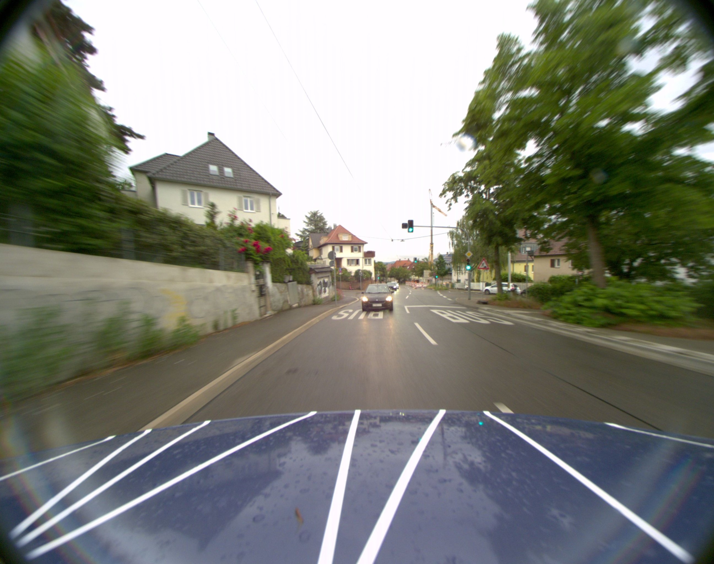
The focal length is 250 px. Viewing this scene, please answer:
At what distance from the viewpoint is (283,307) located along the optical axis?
12.8 m

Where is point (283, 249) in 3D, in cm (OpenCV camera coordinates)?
(-398, -187, 1338)

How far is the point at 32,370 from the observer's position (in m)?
3.26

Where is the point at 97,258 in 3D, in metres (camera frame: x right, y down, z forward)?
(-4.71, -0.47, 4.53)

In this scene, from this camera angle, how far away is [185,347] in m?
5.71

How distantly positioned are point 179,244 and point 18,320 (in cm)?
345

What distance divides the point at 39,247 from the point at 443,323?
9.93 meters

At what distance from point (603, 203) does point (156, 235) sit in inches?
480

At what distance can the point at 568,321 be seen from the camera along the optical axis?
8.45 metres

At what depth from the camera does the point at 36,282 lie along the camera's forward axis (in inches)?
141

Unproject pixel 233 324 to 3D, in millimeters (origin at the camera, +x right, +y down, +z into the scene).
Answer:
(-4120, 1303, 8283)

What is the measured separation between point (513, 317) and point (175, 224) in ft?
39.4

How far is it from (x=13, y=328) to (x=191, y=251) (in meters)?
3.82

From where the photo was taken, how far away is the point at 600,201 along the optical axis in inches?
285

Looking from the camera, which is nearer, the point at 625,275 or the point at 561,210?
the point at 561,210

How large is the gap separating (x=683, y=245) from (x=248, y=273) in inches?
837

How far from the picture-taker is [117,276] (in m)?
4.73

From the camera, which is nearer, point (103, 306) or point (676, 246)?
point (103, 306)

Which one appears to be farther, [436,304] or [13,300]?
[436,304]

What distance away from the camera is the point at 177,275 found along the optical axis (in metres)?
6.23

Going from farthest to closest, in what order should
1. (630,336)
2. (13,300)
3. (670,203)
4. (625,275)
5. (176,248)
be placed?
1. (625,275)
2. (670,203)
3. (630,336)
4. (176,248)
5. (13,300)

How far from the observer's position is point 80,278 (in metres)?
4.12

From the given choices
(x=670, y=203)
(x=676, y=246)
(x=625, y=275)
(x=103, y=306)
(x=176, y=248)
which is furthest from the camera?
(x=625, y=275)
